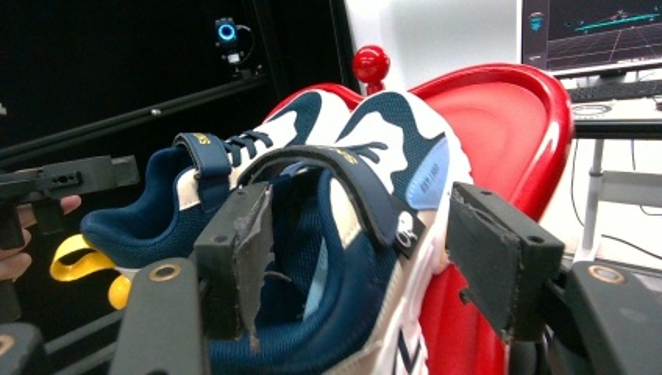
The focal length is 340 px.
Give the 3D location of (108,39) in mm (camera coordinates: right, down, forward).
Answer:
(-669, -444, 1016)

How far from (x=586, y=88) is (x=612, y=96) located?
136 millimetres

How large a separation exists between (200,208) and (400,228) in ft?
0.438

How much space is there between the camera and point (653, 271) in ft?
4.491

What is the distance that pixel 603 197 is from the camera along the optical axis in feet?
4.603

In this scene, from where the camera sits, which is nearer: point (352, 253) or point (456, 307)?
point (352, 253)

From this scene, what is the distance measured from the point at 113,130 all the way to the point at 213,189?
0.989 metres

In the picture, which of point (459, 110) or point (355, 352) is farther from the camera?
point (459, 110)

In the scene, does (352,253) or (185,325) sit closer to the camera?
(185,325)

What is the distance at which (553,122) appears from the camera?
19.7cm

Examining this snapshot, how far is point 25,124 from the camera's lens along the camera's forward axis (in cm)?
89.4

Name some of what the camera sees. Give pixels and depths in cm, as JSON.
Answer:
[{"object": "red tray", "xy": [501, 132], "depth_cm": 22.0}]

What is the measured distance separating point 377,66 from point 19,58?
1.065m

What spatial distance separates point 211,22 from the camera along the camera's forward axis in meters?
1.245

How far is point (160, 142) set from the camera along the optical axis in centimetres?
112.9

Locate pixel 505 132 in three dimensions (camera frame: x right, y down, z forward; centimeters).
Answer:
(11.3, -3.5, 21.9)

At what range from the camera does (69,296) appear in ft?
3.407

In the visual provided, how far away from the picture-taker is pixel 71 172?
227 mm
